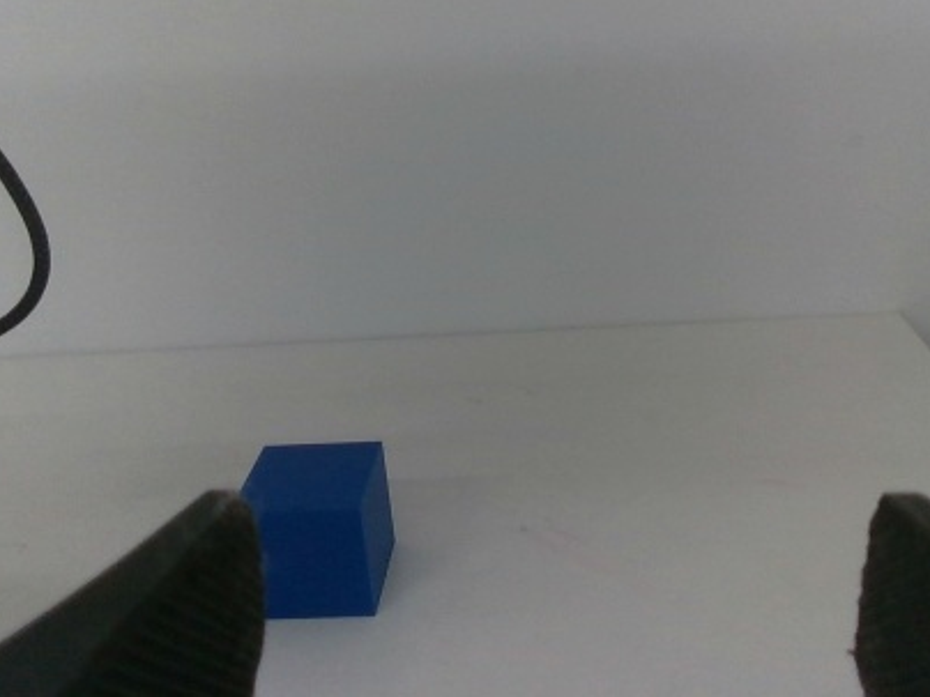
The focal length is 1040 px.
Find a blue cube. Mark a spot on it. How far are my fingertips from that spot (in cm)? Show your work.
Where the fingertips would meet: at (557, 568), depth ≈ 11.9 cm
Blue cube: at (321, 527), depth ≈ 39.3 cm
Forward = object depth - fingertip depth = 39.3 - 11.9 = 27.4 cm
Right of the fingertips ≈ -7.2 cm
Down from the fingertips ≈ 5.9 cm
Distance = √(forward² + right² + down²) = √(27.4² + (-7.2)² + 5.9²) = 28.9 cm
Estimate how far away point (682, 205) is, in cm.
64.2
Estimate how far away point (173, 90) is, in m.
0.630
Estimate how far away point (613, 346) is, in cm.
64.8
